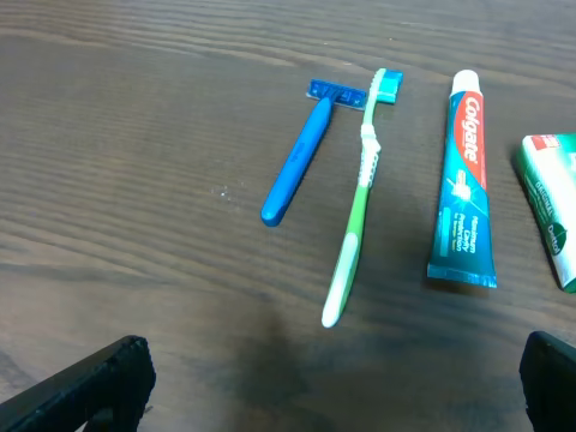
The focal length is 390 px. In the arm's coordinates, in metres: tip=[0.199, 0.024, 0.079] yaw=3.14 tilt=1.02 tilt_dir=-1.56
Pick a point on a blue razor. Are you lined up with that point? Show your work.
Blue razor: at (333, 95)
Going straight down, the gripper lands at: (327, 403)
Gap right in the picture ≈ 0.003 m
Gap up in the picture ≈ 0.189 m
Picture right, in the arm's axes = (cos(yaw), sin(yaw)) = (cos(3.14), sin(3.14)) = (-1.000, 0.002)
Picture up, in the arm's axes = (-sin(yaw), cos(yaw)) = (-0.002, -1.000)
Move = gap right * picture right + gap up * picture up = 0.003 * (-1.000, 0.002) + 0.189 * (-0.002, -1.000) = (-0.003, -0.189) m
Goal = tip + move = (0.199, 0.024) + (-0.003, -0.189) = (0.196, -0.165) m
Length of the move = sqrt((-0.003)^2 + (-0.189)^2) = 0.189 m
Lined up (within 0.02 m)? 0.189 >= 0.02, so no
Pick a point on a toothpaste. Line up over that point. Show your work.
Toothpaste: at (461, 263)
Going straight down, the gripper lands at: (327, 403)
Gap right in the picture ≈ 0.067 m
Gap up in the picture ≈ 0.063 m
Picture right, in the arm's axes = (cos(yaw), sin(yaw)) = (cos(3.14), sin(3.14)) = (-1.000, 0.002)
Picture up, in the arm's axes = (-sin(yaw), cos(yaw)) = (-0.002, -1.000)
Move = gap right * picture right + gap up * picture up = 0.067 * (-1.000, 0.002) + 0.063 * (-0.002, -1.000) = (-0.067, -0.063) m
Goal = tip + move = (0.199, 0.024) + (-0.067, -0.063) = (0.132, -0.039) m
Length of the move = sqrt((-0.067)^2 + (-0.063)^2) = 0.092 m
Lined up to begin with (within 0.02 m)? 0.092 >= 0.02, so no
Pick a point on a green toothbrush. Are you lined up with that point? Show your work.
Green toothbrush: at (387, 82)
Going straight down, the gripper lands at: (327, 403)
Gap right in the picture ≈ 0.040 m
Gap up in the picture ≈ 0.198 m
Picture right, in the arm's axes = (cos(yaw), sin(yaw)) = (cos(3.14), sin(3.14)) = (-1.000, 0.002)
Picture up, in the arm's axes = (-sin(yaw), cos(yaw)) = (-0.002, -1.000)
Move = gap right * picture right + gap up * picture up = 0.040 * (-1.000, 0.002) + 0.198 * (-0.002, -1.000) = (-0.040, -0.198) m
Goal = tip + move = (0.199, 0.024) + (-0.040, -0.198) = (0.159, -0.174) m
Length of the move = sqrt((-0.040)^2 + (-0.198)^2) = 0.202 m
Lined up (within 0.02 m)? 0.202 >= 0.02, so no
